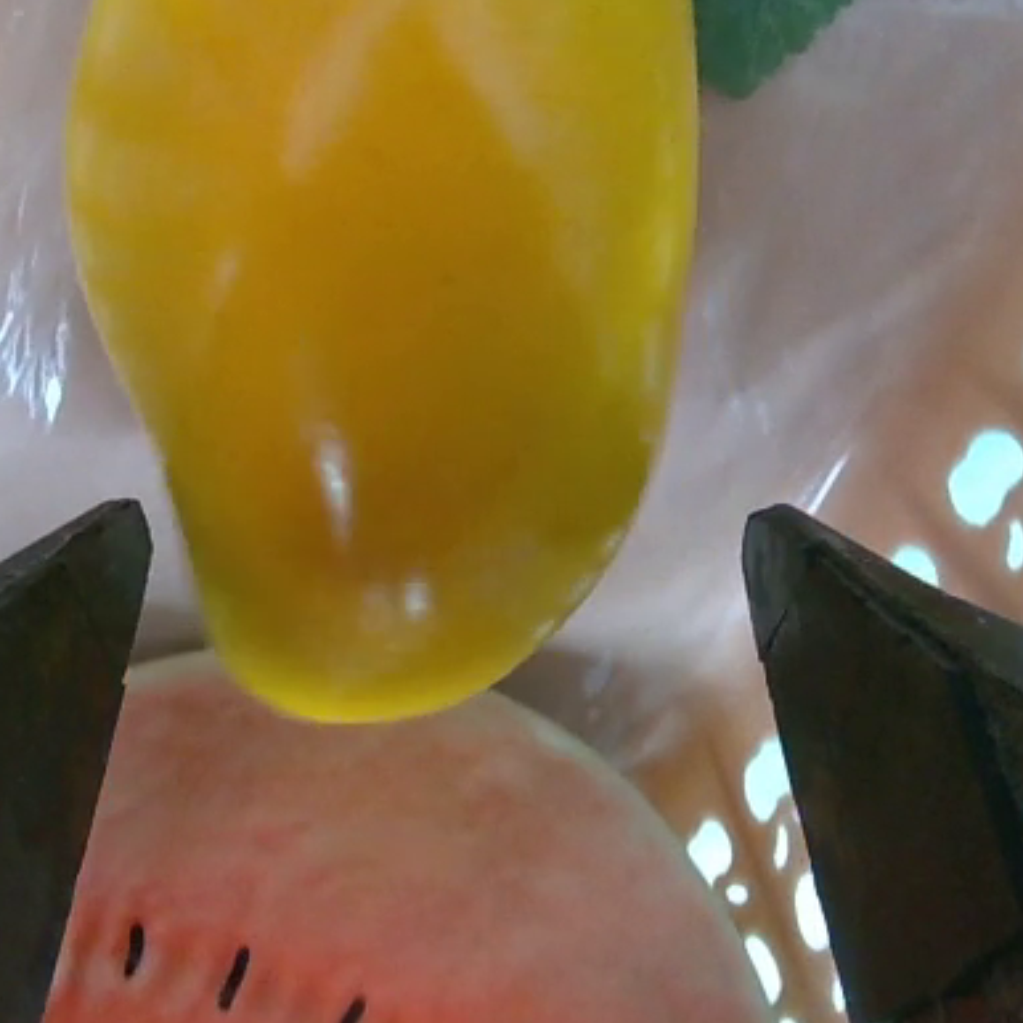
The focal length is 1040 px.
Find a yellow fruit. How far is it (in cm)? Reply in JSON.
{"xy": [382, 131], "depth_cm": 10.1}
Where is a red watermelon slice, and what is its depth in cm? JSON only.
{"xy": [446, 873], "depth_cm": 15.9}
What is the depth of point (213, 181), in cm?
10.5
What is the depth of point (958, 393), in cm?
16.3
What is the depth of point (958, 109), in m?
0.148
